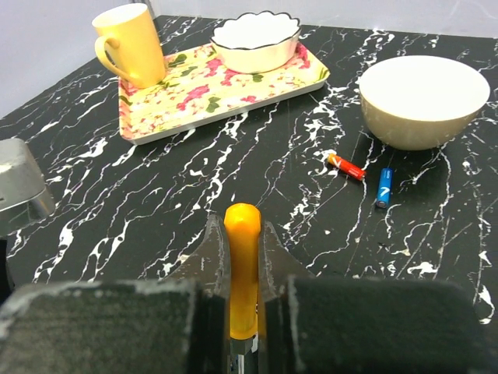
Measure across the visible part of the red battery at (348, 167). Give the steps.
Actual size ≈ 4.1 cm
Edge pixels: (329, 157), (363, 176)
Apparent size = √((363 - 329)² + (176 - 157)²) = 39 px
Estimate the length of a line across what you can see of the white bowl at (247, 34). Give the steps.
Actual size ≈ 12.6 cm
Edge pixels: (214, 47), (298, 37)
Apparent size = √((298 - 214)² + (47 - 37)²) = 85 px
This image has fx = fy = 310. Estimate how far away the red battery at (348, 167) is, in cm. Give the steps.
Depth = focal length · actual size / apparent size = 310 · 4.1 / 39 = 32.6 cm
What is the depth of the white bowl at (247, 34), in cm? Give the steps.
Depth = focal length · actual size / apparent size = 310 · 12.6 / 85 = 46.0 cm
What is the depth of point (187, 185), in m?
0.340
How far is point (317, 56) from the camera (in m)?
0.484
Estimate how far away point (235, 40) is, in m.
0.489
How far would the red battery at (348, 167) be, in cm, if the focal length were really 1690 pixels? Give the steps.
Depth = focal length · actual size / apparent size = 1690 · 4.1 / 39 = 177.7 cm
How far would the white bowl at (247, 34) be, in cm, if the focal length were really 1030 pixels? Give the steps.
Depth = focal length · actual size / apparent size = 1030 · 12.6 / 85 = 152.7 cm
